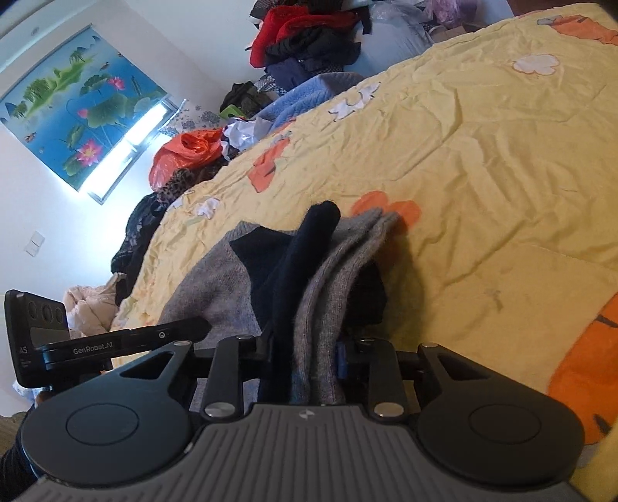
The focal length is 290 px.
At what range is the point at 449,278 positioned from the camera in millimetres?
155

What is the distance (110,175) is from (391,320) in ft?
7.955

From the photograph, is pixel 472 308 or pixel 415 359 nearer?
pixel 415 359

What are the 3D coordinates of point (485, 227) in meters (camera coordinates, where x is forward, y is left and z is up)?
(0.153, -0.112, 0.019)

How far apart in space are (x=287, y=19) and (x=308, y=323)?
1.653 meters

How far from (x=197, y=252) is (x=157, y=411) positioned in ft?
1.511

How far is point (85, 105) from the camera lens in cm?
160.9

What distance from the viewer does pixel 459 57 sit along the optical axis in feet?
0.914

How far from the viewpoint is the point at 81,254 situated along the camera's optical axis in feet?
5.502

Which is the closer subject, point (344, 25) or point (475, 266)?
point (475, 266)

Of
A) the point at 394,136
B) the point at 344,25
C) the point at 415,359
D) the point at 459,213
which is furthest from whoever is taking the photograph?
the point at 344,25

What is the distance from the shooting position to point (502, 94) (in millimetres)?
194

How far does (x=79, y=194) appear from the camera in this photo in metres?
1.660

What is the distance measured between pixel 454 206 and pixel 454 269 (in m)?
0.051

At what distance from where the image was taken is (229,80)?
241.9 centimetres

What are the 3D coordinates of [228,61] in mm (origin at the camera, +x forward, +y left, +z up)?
(2215, 741, 1881)

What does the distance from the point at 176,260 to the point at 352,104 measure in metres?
0.432

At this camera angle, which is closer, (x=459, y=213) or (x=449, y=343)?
(x=449, y=343)

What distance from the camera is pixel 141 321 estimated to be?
1.631 ft

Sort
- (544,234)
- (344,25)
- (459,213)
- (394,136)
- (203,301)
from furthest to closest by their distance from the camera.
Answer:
(344,25)
(394,136)
(203,301)
(459,213)
(544,234)

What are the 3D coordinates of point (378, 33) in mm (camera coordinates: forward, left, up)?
(1169, -394, 1217)

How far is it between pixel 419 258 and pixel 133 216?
1.236 meters

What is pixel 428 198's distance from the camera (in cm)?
20.2
